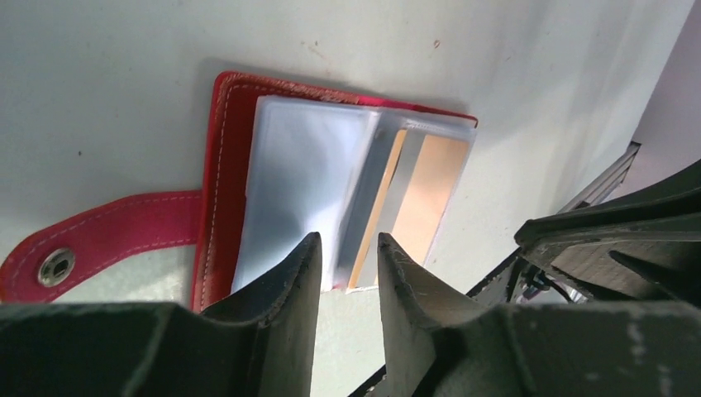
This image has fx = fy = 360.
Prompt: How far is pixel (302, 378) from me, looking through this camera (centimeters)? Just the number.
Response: 9.1

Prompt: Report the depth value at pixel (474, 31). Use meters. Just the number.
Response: 0.185

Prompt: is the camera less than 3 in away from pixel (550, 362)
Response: yes

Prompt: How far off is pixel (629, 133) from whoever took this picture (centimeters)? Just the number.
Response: 53.6

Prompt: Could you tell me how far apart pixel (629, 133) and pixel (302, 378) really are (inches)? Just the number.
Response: 25.2

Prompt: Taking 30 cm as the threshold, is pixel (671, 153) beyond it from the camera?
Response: yes

